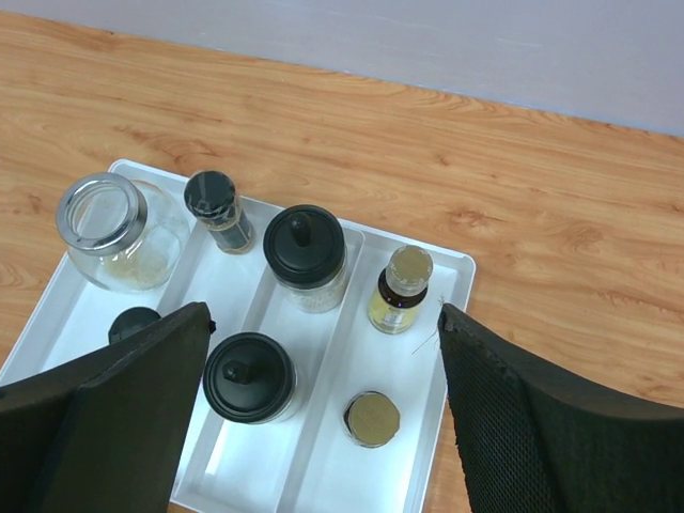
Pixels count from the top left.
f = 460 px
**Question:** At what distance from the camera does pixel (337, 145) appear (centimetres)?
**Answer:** ~50.4cm

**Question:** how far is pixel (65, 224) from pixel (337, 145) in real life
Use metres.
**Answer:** ~0.275m

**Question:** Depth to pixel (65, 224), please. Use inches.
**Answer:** ~14.2in

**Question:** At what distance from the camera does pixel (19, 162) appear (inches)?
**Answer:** ~19.9in

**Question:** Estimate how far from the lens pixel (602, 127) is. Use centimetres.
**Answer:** ~50.5cm

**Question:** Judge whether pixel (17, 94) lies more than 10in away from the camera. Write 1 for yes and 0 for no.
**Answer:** 1

